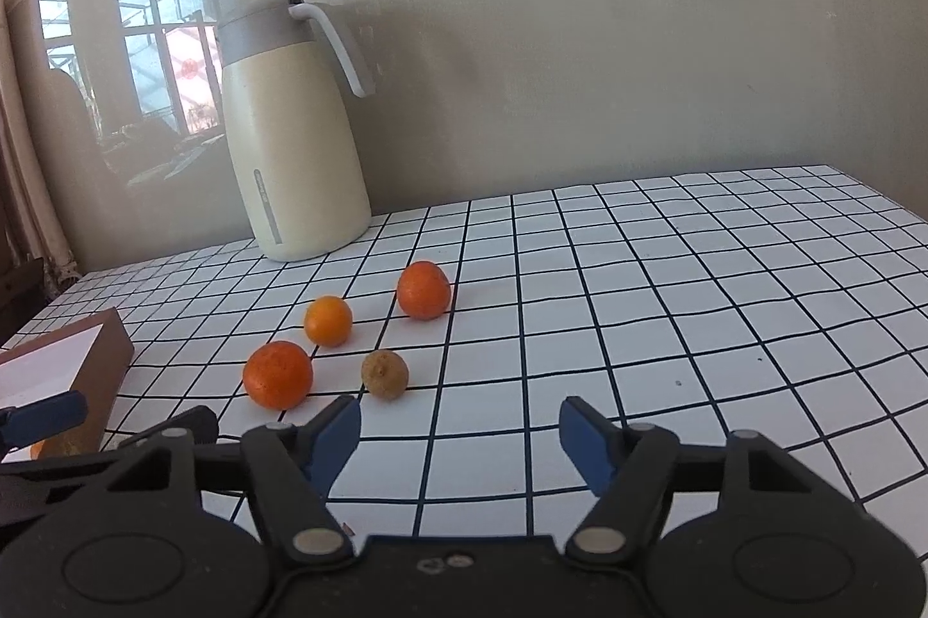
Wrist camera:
- Which side border of the image, right or left, has more space between it and the brown box seen at (56, 362)?
[1] left
[2] right
- 2
- If the image were cropped to keep only x < width / 2, would the part of the brown box seen at (56, 362) be cut out?
[1] no
[2] yes
- 1
